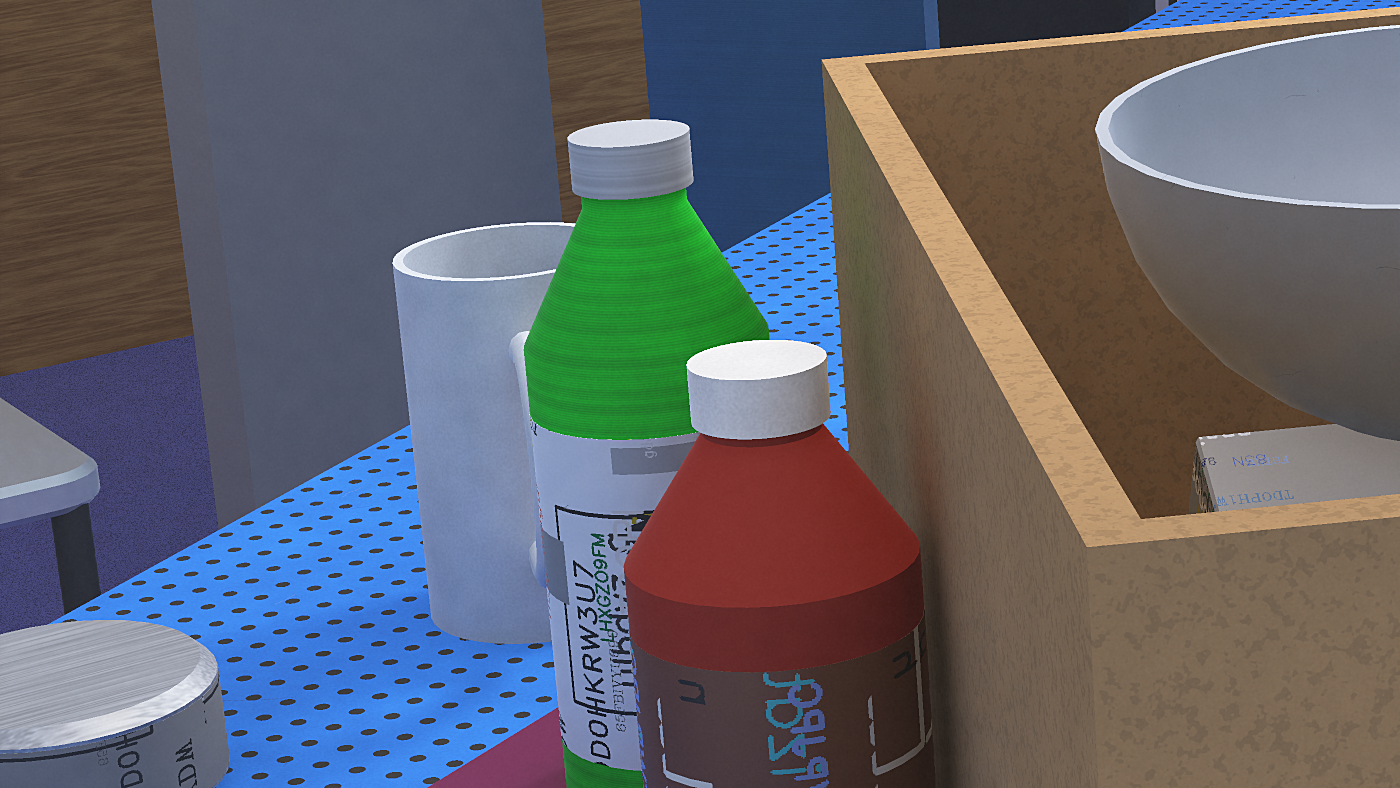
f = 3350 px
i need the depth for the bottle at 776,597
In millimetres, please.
698 mm

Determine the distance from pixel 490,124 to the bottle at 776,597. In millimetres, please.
2658 mm

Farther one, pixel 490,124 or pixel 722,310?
Pixel 490,124

